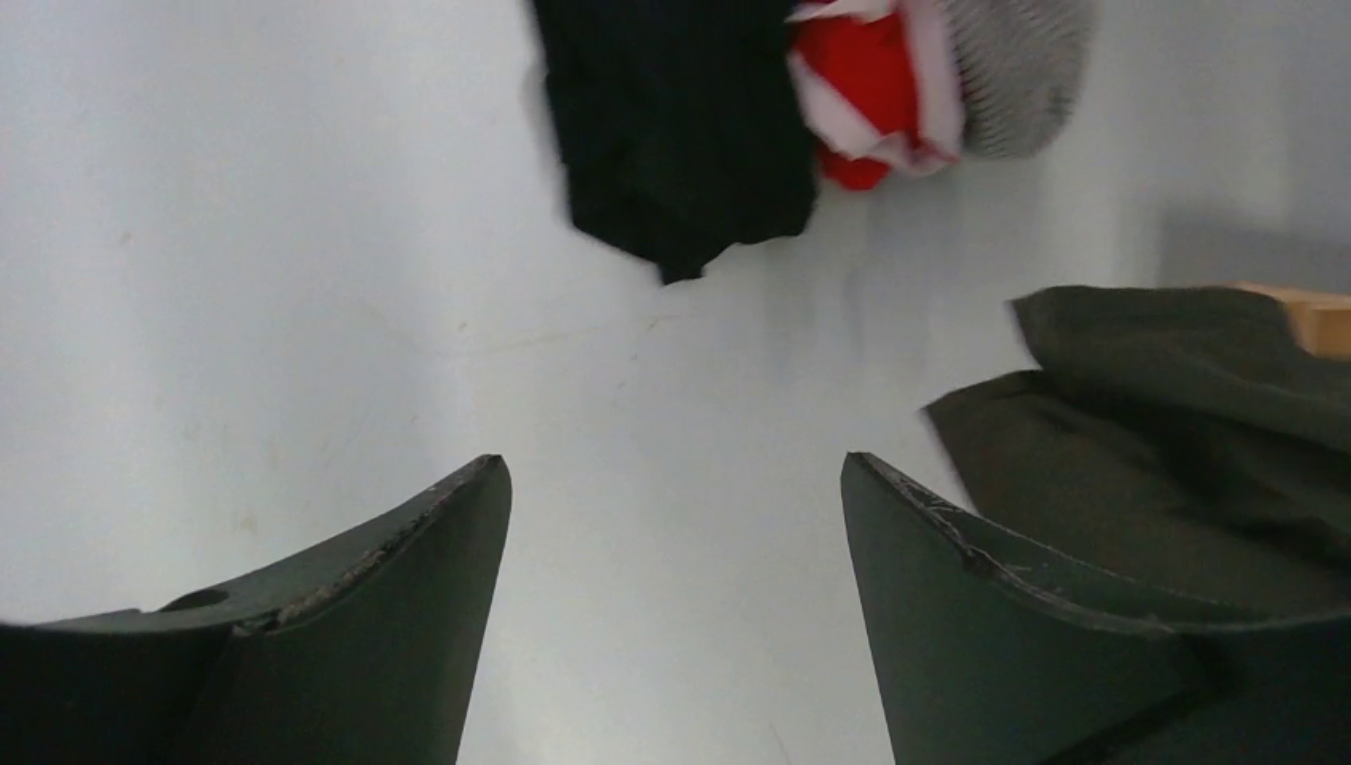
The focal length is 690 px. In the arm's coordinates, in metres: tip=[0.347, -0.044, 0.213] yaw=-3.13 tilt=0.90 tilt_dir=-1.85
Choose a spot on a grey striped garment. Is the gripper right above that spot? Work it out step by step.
Grey striped garment: pixel (1020, 39)
Spot straight below the gripper: (540, 415)
Gap right in the image ≈ 0.245 m
Gap up in the image ≈ 0.196 m
Image right, in the arm's axes = (cos(yaw), sin(yaw)) = (cos(-3.13), sin(-3.13)) = (-1.000, -0.012)
Image up, in the arm's axes = (-sin(yaw), cos(yaw)) = (0.012, -1.000)
Move = gap right * image right + gap up * image up = 0.245 * (-1.000, -0.012) + 0.196 * (0.012, -1.000) = (-0.243, -0.199) m
New position = tip + move = (0.347, -0.044) + (-0.243, -0.199) = (0.104, -0.243) m
Length of the move = sqrt((-0.243)^2 + (-0.199)^2) = 0.314 m
Lined up (within 0.02 m)? 0.314 >= 0.02, so no
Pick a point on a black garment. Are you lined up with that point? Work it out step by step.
Black garment: pixel (682, 134)
Spot straight below the gripper: (540, 415)
Gap right in the image ≈ 0.066 m
Gap up in the image ≈ 0.137 m
Image right, in the arm's axes = (cos(yaw), sin(yaw)) = (cos(-3.13), sin(-3.13)) = (-1.000, -0.012)
Image up, in the arm's axes = (-sin(yaw), cos(yaw)) = (0.012, -1.000)
Move = gap right * image right + gap up * image up = 0.066 * (-1.000, -0.012) + 0.137 * (0.012, -1.000) = (-0.064, -0.138) m
New position = tip + move = (0.347, -0.044) + (-0.064, -0.138) = (0.283, -0.182) m
Length of the move = sqrt((-0.064)^2 + (-0.138)^2) = 0.152 m
Lined up (within 0.02 m)? 0.152 >= 0.02, so no
